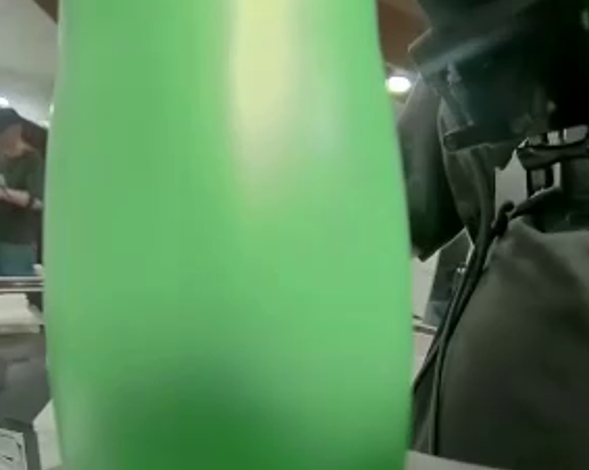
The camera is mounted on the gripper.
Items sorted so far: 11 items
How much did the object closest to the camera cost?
Can't tell from the photo.
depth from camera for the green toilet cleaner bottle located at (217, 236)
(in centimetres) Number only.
4.2
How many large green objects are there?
There is one large green object.
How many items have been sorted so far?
11 items
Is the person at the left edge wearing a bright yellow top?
No, the person's top is dark.
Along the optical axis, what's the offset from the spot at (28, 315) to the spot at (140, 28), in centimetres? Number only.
-66.8
